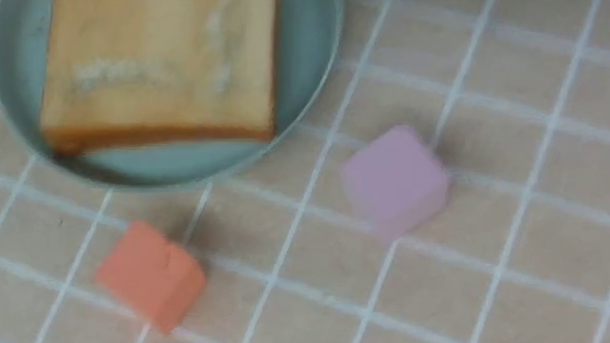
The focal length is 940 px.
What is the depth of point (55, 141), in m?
0.482
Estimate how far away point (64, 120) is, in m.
0.469
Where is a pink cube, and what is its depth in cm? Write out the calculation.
Pixel: (396, 180)
Endpoints: (352, 212), (435, 156)
Span in the image = sqrt((435 - 352)**2 + (212 - 156)**2) = 100 px
Actual span ~ 4.6 cm
Distance = focal length * actual span / span in the image = 940 * 4.6 / 100 = 43.2 cm
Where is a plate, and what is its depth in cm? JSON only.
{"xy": [313, 11], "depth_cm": 50.3}
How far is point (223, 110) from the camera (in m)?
0.456
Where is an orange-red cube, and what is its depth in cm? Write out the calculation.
Pixel: (152, 275)
Endpoints: (115, 247), (192, 306)
Span in the image = sqrt((192 - 115)**2 + (306 - 247)**2) = 97 px
Actual span ~ 4.9 cm
Distance = focal length * actual span / span in the image = 940 * 4.9 / 97 = 47.5 cm
